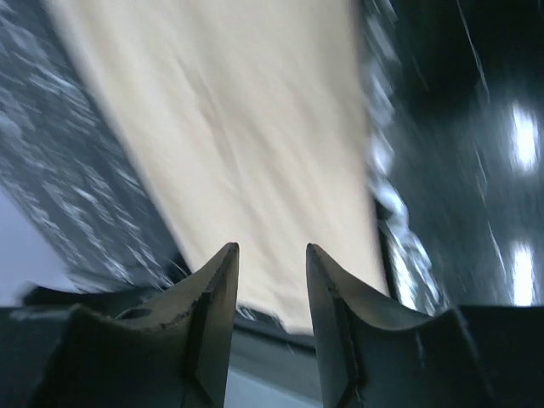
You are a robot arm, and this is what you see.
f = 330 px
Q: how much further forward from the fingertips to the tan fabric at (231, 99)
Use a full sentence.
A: Ignoring sideways offset, the tan fabric at (231, 99) is ahead of the fingertips along the approach axis by 4.7 in.
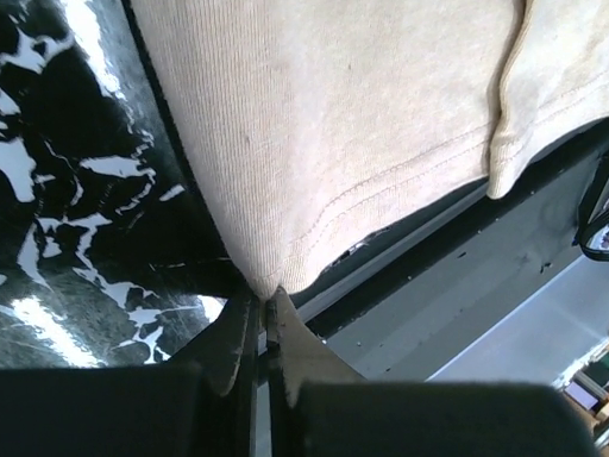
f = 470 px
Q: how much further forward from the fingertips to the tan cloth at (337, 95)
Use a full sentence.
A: Ignoring sideways offset, the tan cloth at (337, 95) is ahead of the fingertips along the approach axis by 1.0 in.
